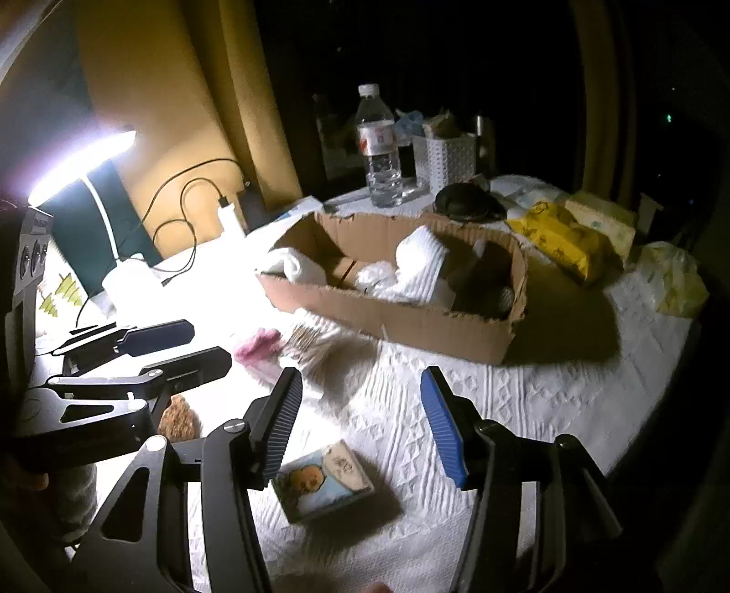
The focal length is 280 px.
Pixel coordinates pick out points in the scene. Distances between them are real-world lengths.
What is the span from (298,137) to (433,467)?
0.562m

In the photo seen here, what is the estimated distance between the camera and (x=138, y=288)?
0.362 meters

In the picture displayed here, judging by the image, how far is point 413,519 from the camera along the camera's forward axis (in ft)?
0.497

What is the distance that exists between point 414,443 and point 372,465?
1.47 inches

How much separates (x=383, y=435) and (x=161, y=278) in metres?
0.469

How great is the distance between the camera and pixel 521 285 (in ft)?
0.700

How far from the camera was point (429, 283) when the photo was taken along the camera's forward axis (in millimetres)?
225

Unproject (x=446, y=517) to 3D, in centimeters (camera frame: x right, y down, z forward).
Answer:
(6.0, 15.6, 14.9)

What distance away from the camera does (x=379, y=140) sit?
40.2cm

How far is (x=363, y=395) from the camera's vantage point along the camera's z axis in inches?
9.30

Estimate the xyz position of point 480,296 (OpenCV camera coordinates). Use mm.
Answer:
(114, -2, 254)

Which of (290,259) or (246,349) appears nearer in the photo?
(246,349)

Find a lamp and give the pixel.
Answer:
[82, 154]

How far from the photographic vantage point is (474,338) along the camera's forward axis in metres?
0.212

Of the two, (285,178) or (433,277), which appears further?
(285,178)

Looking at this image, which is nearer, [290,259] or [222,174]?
[290,259]

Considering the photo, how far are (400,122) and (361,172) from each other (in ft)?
0.576

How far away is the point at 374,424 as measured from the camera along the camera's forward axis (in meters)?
0.215
